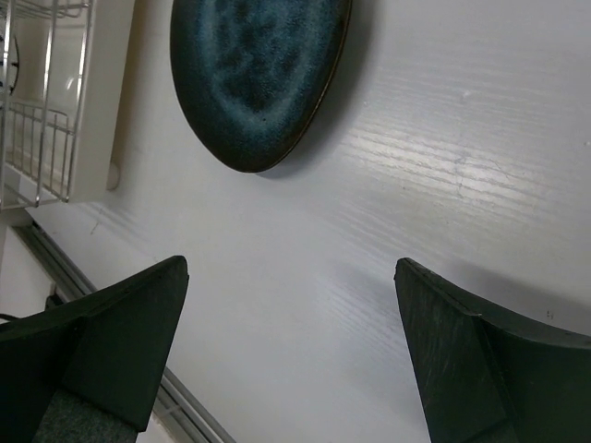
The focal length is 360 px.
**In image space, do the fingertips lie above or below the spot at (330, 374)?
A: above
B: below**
A

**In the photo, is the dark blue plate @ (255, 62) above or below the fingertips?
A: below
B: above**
B

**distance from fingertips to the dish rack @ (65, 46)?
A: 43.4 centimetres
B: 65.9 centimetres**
A

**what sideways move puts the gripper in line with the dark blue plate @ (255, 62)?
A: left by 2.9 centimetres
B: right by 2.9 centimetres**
A

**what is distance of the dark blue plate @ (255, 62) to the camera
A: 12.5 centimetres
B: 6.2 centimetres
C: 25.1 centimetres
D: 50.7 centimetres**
C

